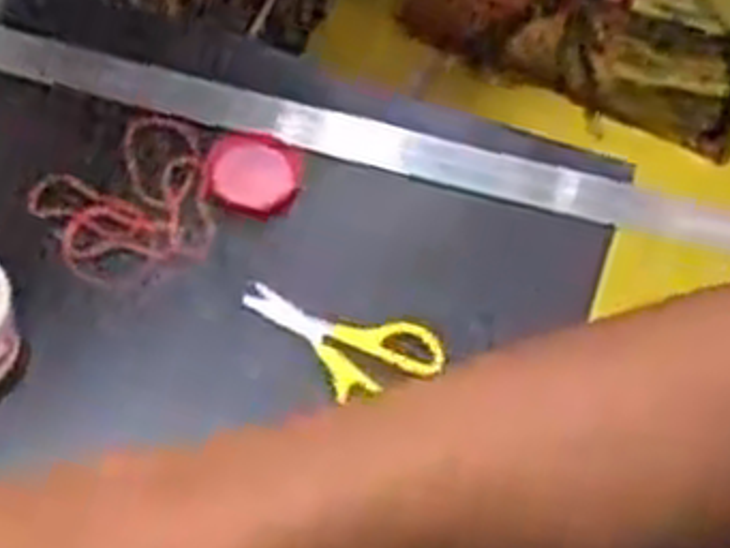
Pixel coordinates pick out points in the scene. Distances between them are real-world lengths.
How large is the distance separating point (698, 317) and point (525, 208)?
48.9 cm

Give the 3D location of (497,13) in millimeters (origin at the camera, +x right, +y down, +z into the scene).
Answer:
(152, -297, 1864)

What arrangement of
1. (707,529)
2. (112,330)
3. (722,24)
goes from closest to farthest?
(707,529) < (112,330) < (722,24)

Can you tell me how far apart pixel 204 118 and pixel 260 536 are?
0.611 m

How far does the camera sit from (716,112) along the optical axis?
1861 millimetres

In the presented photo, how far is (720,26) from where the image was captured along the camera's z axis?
1.723 metres

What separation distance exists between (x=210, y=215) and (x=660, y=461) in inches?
20.73

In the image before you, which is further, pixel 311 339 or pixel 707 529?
pixel 311 339

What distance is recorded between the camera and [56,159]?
101.9cm

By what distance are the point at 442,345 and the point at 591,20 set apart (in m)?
0.884

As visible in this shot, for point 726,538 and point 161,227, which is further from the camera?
point 161,227

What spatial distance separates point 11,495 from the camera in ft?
1.210

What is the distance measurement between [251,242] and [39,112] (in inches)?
6.60

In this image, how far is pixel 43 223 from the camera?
0.914 metres

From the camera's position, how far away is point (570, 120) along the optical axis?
1.888 m

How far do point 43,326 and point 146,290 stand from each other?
6.0 cm

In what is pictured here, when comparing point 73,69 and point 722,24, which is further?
point 722,24

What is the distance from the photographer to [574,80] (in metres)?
1.829

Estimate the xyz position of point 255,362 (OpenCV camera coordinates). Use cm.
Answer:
(-6.1, 5.0, 92.1)

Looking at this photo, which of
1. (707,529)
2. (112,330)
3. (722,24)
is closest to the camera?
(707,529)

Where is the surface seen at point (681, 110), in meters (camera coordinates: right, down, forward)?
(0.360, -0.186, 1.858)

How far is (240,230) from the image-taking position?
935mm

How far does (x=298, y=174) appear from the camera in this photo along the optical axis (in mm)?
956
